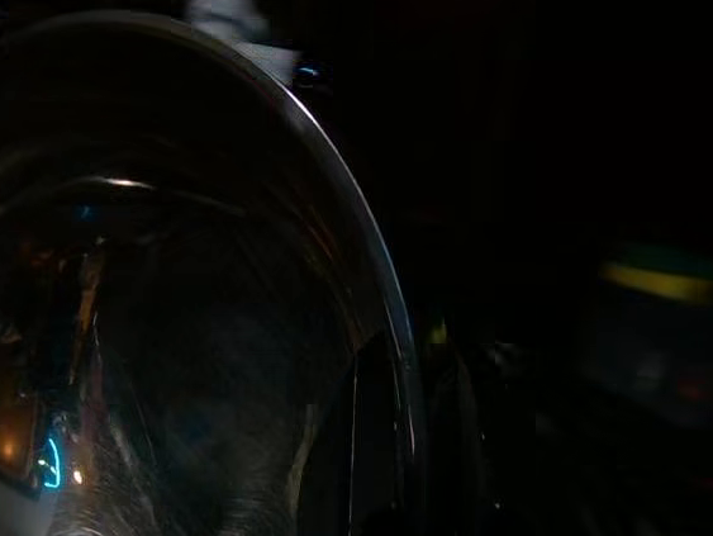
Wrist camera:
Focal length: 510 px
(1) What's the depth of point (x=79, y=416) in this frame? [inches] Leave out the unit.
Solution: 5.6
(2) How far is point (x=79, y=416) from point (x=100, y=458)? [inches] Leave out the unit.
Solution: 0.5
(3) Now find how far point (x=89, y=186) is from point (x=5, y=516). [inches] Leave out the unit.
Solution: 3.7
